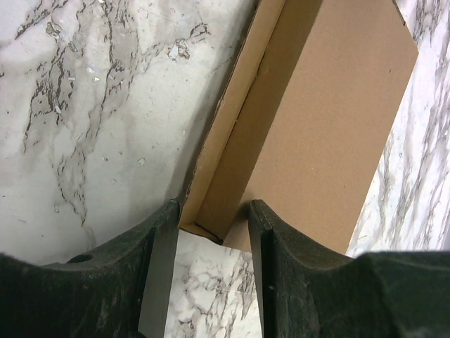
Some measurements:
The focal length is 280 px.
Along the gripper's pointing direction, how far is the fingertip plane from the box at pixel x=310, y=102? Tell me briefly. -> Close to 5.2 centimeters.
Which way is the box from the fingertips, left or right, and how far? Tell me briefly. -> Around 5.7 centimeters to the right.
